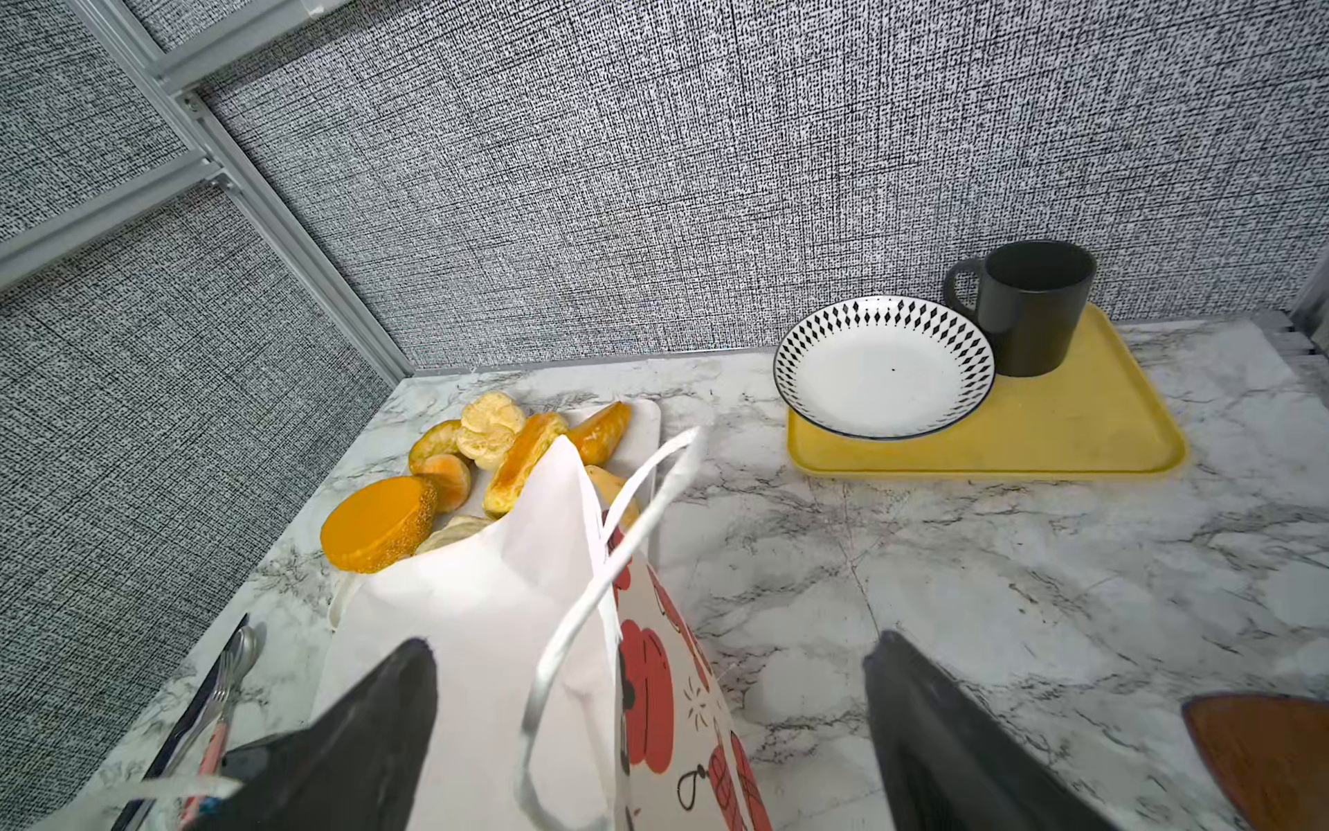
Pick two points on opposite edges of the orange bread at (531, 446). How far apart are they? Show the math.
Actual size ≈ 13.9 cm
Edges: (486, 510), (556, 412)
Size in pixels = √((556 - 486)² + (510 - 412)²) = 120 px
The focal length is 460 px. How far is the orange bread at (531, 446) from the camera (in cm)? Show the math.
Distance from the camera = focal length × actual size / size in pixels = 460 × 13.9 / 120 = 53.3 cm
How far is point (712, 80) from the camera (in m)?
0.453
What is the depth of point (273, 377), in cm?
69.5
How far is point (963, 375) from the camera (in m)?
0.472
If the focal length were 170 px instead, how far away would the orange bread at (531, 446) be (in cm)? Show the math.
Distance from the camera = focal length × actual size / size in pixels = 170 × 13.9 / 120 = 19.7 cm
